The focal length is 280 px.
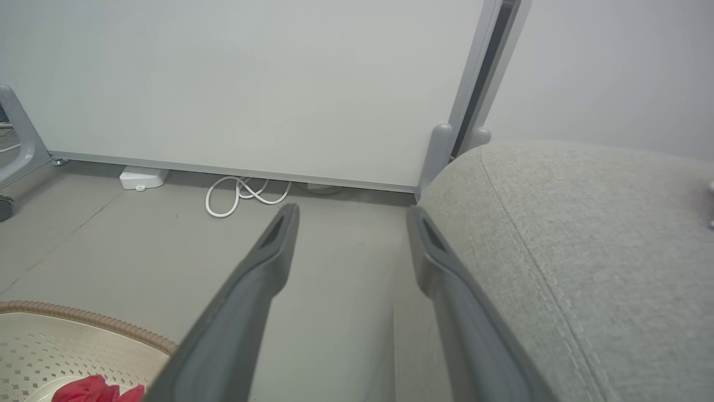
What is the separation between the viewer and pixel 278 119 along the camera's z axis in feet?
1.857

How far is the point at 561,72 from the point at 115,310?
2.879 feet

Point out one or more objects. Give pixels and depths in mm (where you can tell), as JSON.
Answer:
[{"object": "looped white cable", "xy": [242, 195]}, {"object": "grey frame leg", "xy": [33, 142]}, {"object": "pale panel", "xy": [251, 84], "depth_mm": 526}, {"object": "small white box", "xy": [143, 178], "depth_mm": 675}]

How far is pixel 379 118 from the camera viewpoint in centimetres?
55.4

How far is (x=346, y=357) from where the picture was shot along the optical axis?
0.418m

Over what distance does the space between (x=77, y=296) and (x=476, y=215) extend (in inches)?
25.09

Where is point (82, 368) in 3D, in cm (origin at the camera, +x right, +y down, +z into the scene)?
(-35.1, 22.0, 32.9)

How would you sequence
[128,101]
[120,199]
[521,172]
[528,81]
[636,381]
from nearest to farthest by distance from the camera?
[636,381] < [521,172] < [528,81] < [128,101] < [120,199]

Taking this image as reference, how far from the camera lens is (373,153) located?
605 mm

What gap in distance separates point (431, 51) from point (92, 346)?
2.091 feet

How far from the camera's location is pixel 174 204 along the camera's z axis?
0.651 meters

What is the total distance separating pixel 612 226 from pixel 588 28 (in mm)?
477

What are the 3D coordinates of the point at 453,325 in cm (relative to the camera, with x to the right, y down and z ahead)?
(2.4, 3.0, 6.5)

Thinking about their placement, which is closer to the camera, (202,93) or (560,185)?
(560,185)

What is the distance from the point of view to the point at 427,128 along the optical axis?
563 millimetres

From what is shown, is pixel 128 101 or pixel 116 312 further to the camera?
pixel 128 101

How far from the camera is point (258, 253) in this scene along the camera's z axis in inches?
3.23

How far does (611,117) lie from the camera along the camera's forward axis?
52.2 centimetres
